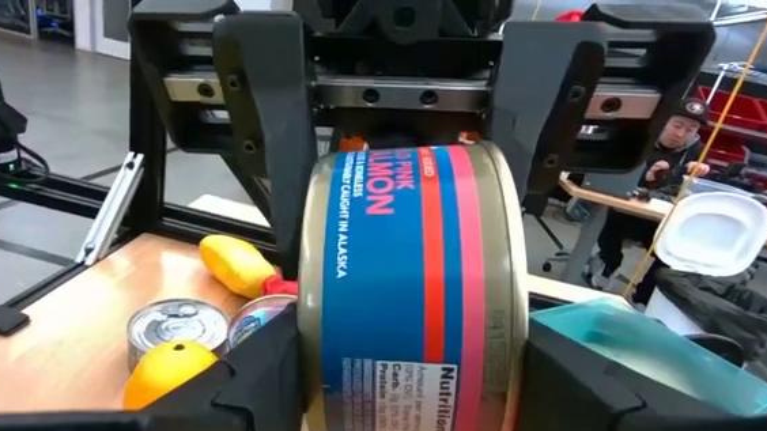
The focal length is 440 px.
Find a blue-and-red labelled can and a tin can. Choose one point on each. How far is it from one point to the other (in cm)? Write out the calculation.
Blue-and-red labelled can: pixel (414, 271), depth ≈ 8.6 cm
Tin can: pixel (176, 320), depth ≈ 37.9 cm
Offset in the image plane ≈ 17.6 cm
Depth offset = 37.9 - 8.6 = 29.3 cm
Distance = √(offset in the image plane² + depth offset²) = √(17.6² + 29.3²) = 34.2 cm
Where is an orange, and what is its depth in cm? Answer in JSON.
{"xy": [172, 362], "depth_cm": 29.1}
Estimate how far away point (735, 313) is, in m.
1.564
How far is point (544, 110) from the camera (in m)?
0.123
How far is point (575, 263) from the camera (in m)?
2.445
